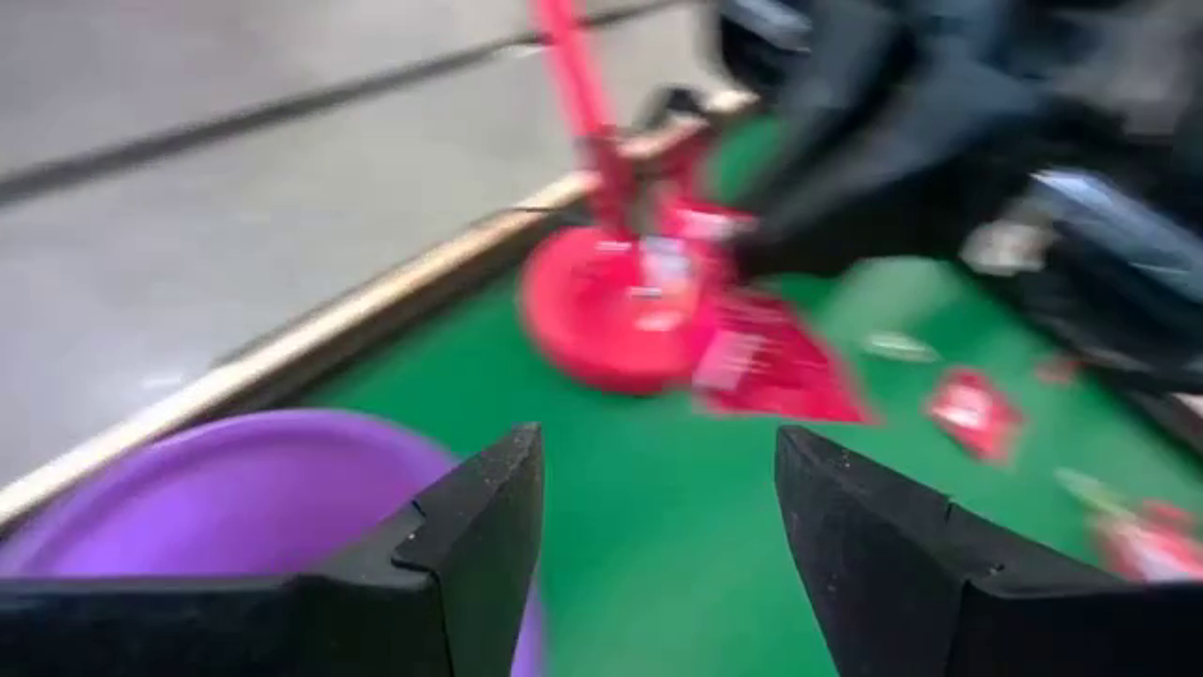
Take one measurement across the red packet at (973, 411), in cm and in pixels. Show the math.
Real size ≈ 8.6 cm
Endpoints: (941, 379), (1010, 449)
Size in pixels = √((1010 − 941)² + (449 − 379)²) = 98 px
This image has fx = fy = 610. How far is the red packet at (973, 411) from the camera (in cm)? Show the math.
Depth = focal length × real size ÷ size in pixels = 610 × 8.6 ÷ 98 = 53.5 cm
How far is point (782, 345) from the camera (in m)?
0.156
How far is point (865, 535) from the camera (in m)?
0.076
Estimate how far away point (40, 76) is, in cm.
141.1
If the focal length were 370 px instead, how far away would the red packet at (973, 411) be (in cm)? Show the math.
Depth = focal length × real size ÷ size in pixels = 370 × 8.6 ÷ 98 = 32.5 cm
